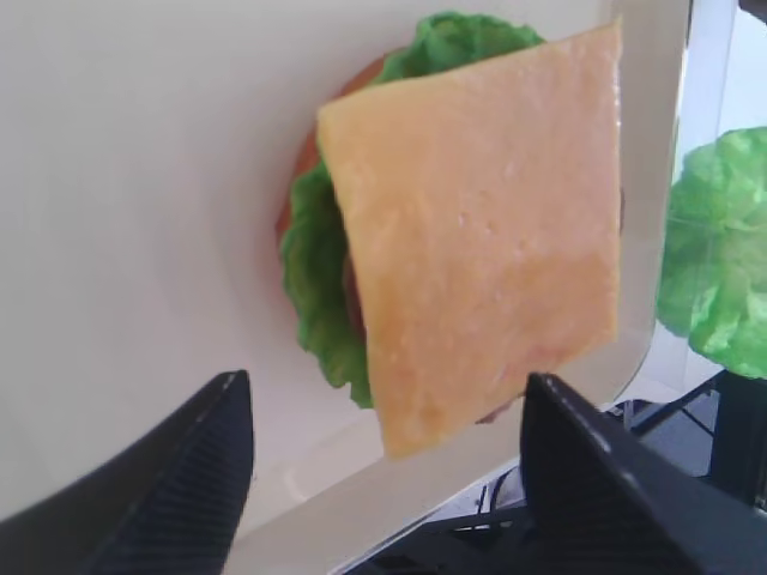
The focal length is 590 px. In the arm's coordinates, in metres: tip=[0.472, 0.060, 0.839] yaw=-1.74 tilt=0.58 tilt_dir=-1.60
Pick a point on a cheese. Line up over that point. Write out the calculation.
Cheese: at (479, 229)
Going straight down, the gripper lands at: (302, 330)
Error right in the picture ≈ 0.034 m
Error up in the picture ≈ 0.028 m
Picture right, in the arm's axes = (cos(yaw), sin(yaw)) = (cos(-1.74), sin(-1.74)) = (-0.168, -0.986)
Picture up, in the arm's axes = (-sin(yaw), cos(yaw)) = (0.986, -0.168)
Move = error right · picture right + error up · picture up = 0.034 · (-0.168, -0.986) + 0.028 · (0.986, -0.168) = (0.022, -0.038) m
Target = tip + move = (0.472, 0.060) + (0.022, -0.038) = (0.494, 0.022) m
Distance to move = √(0.022² + (-0.038)²) = 0.044 m
Lined up before moving (within 0.02 m)? 0.044 ≥ 0.02, so no
